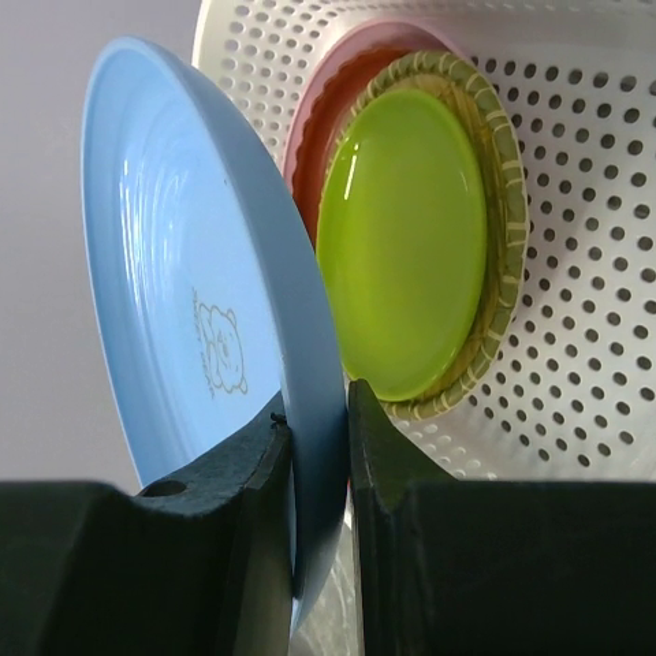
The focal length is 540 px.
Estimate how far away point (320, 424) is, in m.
0.111
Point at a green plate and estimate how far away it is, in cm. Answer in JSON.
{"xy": [401, 228], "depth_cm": 25.7}
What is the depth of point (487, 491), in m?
0.034
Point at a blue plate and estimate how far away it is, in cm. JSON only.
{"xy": [213, 313], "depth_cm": 20.2}
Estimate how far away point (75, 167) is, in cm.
47.0
